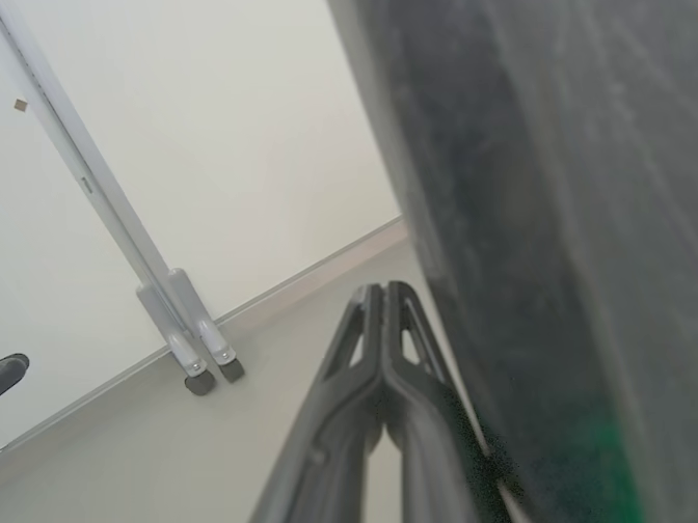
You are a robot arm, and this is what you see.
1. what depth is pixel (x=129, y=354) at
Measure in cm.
Depth: 114 cm.
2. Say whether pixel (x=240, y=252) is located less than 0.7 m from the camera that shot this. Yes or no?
No.
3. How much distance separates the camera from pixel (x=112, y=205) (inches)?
Depth: 43 in.
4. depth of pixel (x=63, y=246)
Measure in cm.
107 cm or so.
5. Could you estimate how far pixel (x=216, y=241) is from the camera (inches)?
About 42 in.
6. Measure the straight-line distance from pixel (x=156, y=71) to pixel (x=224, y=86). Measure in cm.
The distance is about 13 cm.
